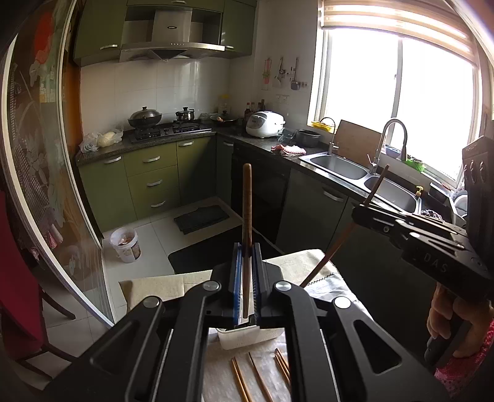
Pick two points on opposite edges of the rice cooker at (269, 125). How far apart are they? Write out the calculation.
Physical size ≈ 31.8 cm
Edge pixels: (246, 120), (283, 129)
Apparent size = √((283 - 246)² + (129 - 120)²) = 38 px
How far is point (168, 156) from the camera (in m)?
1.488
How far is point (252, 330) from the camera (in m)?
0.251
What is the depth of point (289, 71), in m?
1.425
